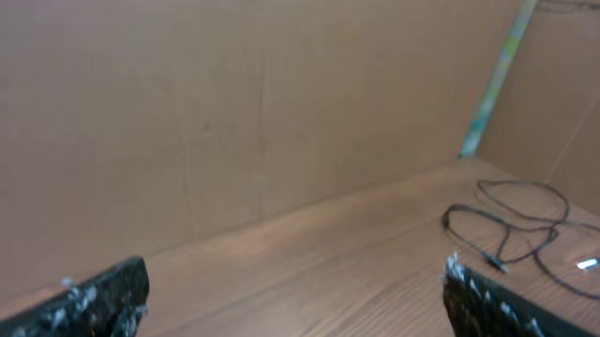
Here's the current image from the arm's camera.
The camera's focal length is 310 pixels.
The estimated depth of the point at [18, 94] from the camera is 0.373 meters.
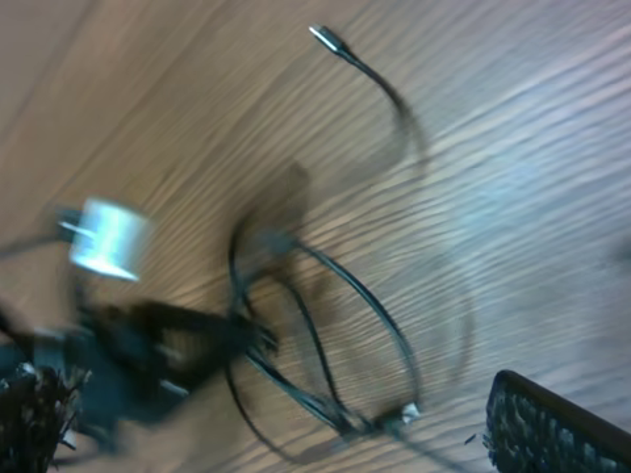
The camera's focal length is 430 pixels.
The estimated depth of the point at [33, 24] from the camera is 0.497 meters.
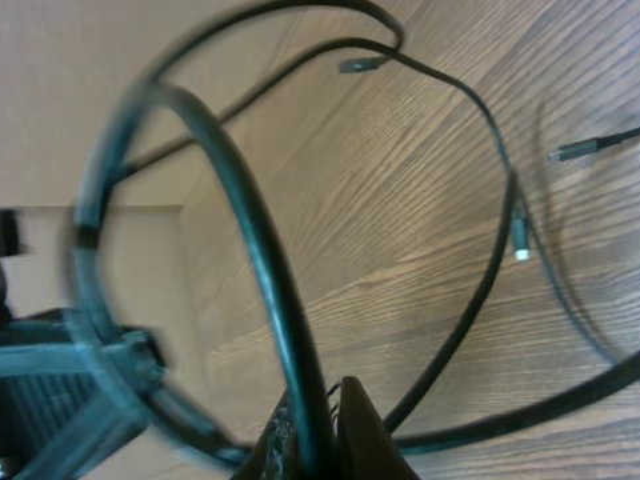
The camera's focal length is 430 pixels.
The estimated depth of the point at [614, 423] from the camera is 0.295 meters.
